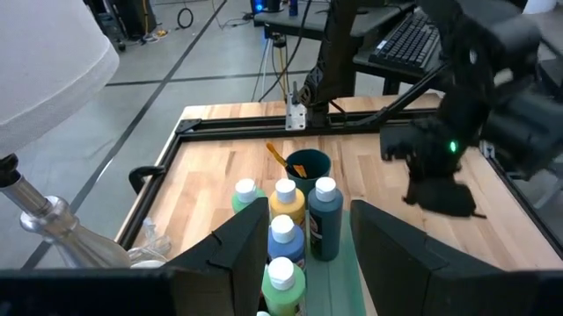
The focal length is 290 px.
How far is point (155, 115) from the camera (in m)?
2.55
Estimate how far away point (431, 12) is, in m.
0.33
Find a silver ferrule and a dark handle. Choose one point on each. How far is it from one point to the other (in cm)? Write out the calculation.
Silver ferrule: at (20, 192), depth: about 25.3 cm
Dark handle: at (139, 172), depth: about 63.6 cm
Difference in the image plane: about 8.8 cm
Depth difference = 63.6 - 25.3 = 38.3 cm
Total distance = sqrt(difference in the image plane^2 + depth difference^2) = sqrt(8.8^2 + 38.3^2) = 39.3 cm
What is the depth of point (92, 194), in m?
1.88
